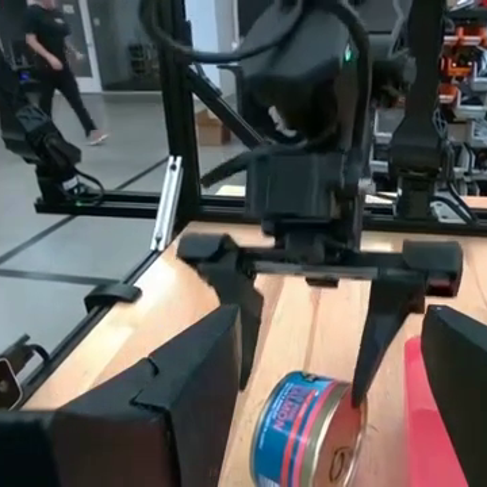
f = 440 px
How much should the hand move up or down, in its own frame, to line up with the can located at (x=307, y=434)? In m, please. down by 0.124
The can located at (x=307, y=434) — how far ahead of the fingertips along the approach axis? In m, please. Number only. 0.090
